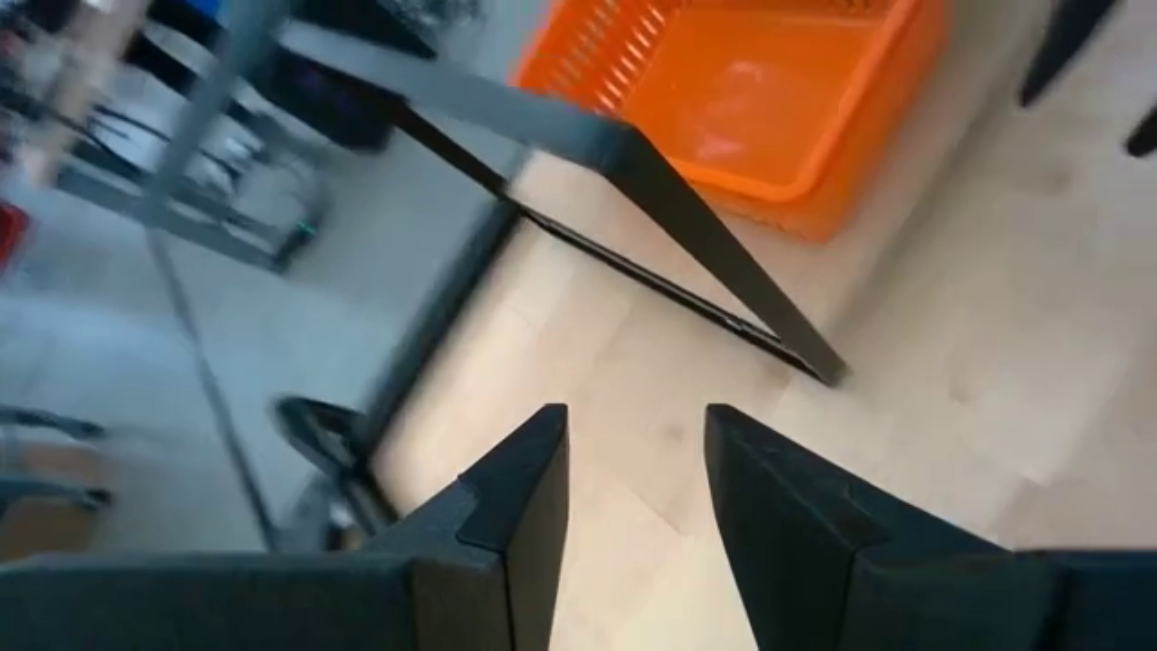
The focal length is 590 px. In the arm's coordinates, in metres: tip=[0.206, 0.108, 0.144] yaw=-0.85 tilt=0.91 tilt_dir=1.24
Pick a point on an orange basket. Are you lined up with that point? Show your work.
Orange basket: pixel (765, 87)
Spot straight below the gripper: (828, 513)
Gap right in the image ≈ 0.010 m (measured parallel to the ground, though from here the point appears left of the landing spot)
Gap up in the image ≈ 0.188 m
Image right, in the arm's axes = (cos(yaw), sin(yaw)) = (cos(-0.85), sin(-0.85)) = (0.660, -0.751)
Image up, in the arm's axes = (-sin(yaw), cos(yaw)) = (0.751, 0.660)
Move = gap right × image right + gap up × image up = 0.010 × (0.660, -0.751) + 0.188 × (0.751, 0.660) = (0.148, 0.117) m
Goal = tip + move = (0.206, 0.108) + (0.148, 0.117) = (0.354, 0.225) m
Length of the move = √(0.148² + 0.117²) = 0.189 m
Lined up (within 0.02 m)? 0.189 ≥ 0.02, so no
